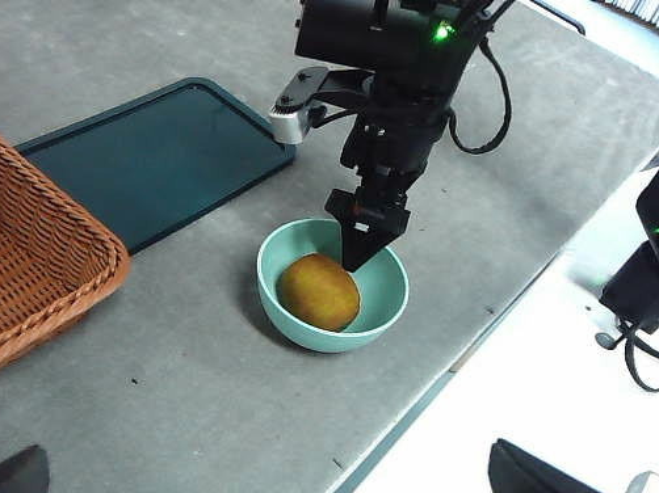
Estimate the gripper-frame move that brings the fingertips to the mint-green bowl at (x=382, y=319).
right 8.6 centimetres, down 9.4 centimetres, forward 32.8 centimetres
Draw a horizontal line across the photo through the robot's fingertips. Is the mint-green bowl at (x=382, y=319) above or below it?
above
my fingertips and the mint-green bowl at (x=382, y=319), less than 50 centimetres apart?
yep
